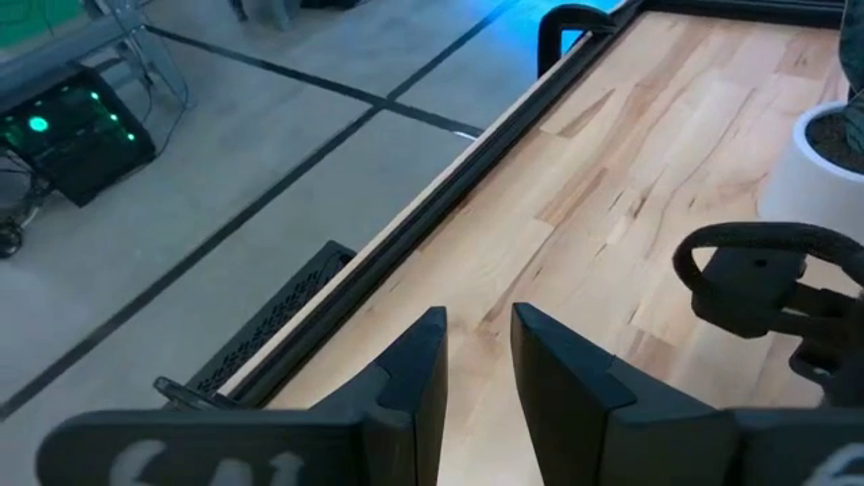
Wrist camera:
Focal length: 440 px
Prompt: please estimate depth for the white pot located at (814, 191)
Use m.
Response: about 0.297 m

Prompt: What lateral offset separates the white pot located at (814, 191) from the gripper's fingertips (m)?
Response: right by 0.249 m

